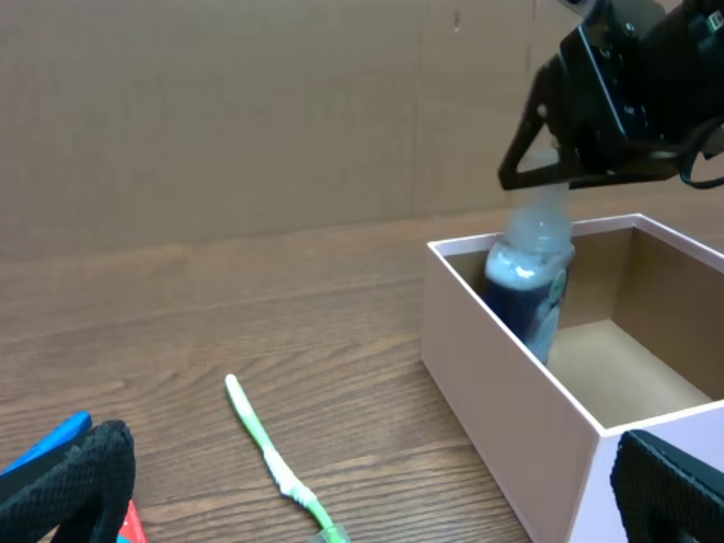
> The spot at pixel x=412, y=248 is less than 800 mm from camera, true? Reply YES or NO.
YES
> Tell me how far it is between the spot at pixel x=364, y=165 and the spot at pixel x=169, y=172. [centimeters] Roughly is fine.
I'd say 22 cm.
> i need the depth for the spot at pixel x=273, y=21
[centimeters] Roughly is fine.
51 cm, roughly.
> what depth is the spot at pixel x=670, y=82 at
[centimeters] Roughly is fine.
Looks like 21 cm.
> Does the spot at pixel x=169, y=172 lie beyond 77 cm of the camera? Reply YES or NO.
NO
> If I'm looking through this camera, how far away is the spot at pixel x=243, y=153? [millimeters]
Roughly 563 mm from the viewpoint.
